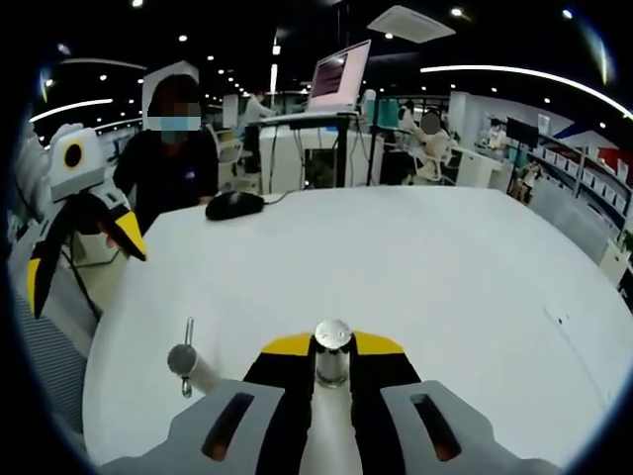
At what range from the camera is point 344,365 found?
0.116 m

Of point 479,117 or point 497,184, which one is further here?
point 479,117

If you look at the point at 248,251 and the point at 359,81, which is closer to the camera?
the point at 248,251

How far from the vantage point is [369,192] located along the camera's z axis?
1.502 ft

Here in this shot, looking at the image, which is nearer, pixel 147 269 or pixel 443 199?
pixel 147 269

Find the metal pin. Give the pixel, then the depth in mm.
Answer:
(333, 348), 100 mm

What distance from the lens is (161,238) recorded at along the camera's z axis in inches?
10.87

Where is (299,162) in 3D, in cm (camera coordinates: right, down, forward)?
(-23.4, -70.2, 175.9)

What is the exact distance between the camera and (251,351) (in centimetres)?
14.8

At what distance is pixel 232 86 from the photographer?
3679mm

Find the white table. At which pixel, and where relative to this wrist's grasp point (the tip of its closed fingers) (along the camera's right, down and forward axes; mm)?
(415, 257), offset (117, -41, 137)

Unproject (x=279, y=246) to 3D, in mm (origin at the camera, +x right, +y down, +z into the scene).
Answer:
(-61, 6, 272)

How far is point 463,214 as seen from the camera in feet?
1.312

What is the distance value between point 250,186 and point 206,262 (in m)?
2.606

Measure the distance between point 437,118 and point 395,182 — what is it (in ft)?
2.954

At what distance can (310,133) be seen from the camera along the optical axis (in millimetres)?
1687

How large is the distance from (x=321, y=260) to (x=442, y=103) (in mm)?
6291

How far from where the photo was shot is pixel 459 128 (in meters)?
4.016

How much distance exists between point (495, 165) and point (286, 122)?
355.8 centimetres
